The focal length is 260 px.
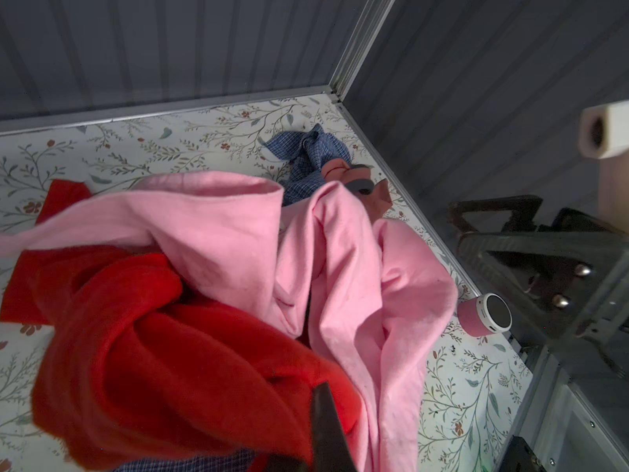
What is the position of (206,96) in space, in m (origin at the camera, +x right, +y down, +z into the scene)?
(-0.211, -0.255, 0.510)

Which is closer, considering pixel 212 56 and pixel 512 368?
pixel 212 56

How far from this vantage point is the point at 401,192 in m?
0.623

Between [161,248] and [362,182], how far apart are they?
33.0cm

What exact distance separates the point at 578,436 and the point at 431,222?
44.3 centimetres

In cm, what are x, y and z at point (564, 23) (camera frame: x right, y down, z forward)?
(36.0, -28.6, 38.9)

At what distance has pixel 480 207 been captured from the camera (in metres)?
0.260

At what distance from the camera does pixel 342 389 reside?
0.088m

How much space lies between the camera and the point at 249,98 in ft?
1.749

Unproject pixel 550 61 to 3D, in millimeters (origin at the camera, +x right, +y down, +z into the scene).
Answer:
(360, -249, 411)

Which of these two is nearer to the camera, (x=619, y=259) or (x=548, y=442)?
(x=619, y=259)

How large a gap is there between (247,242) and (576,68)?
54.7cm

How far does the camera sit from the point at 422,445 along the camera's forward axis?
14.38 inches

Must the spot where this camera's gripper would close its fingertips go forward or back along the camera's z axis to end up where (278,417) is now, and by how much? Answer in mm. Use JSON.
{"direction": "back", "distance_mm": 28}

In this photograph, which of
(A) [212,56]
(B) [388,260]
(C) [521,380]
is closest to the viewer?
(B) [388,260]

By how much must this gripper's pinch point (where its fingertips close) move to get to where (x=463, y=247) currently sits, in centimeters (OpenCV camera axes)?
(10.6, -4.3, 9.1)

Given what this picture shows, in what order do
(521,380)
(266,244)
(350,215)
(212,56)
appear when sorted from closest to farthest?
(266,244) → (350,215) → (212,56) → (521,380)

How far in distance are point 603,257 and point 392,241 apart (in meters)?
0.150

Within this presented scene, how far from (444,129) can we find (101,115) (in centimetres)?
61.8

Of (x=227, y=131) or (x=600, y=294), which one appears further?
(x=227, y=131)

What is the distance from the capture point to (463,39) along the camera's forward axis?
0.481m

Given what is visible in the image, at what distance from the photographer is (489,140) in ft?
1.655

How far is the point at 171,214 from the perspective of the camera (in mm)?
110

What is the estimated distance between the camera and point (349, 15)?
1.817 ft

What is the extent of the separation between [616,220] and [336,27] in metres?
0.572

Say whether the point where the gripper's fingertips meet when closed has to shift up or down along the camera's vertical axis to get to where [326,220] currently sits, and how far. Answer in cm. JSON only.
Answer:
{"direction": "up", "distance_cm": 6.3}

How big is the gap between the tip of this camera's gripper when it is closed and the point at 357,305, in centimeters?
14.8
